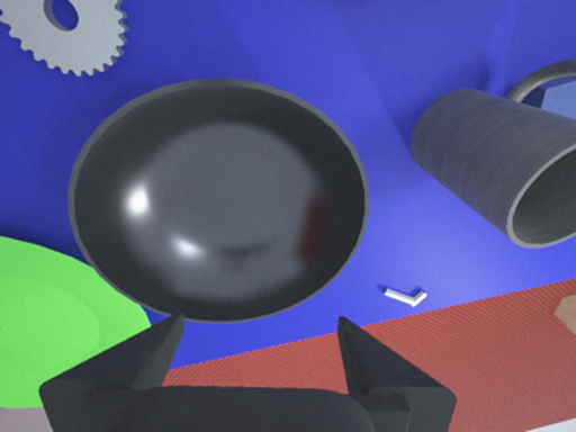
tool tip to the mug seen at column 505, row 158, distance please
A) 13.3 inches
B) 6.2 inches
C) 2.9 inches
B
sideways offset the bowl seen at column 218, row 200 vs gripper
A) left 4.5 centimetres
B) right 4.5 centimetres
A
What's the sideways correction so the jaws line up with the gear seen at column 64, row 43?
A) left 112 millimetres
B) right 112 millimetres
A
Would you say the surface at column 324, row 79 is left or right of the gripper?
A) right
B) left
A
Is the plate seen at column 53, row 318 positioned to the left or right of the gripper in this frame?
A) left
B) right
A
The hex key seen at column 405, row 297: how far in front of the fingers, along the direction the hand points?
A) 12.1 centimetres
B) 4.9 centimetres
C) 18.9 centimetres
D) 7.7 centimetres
C
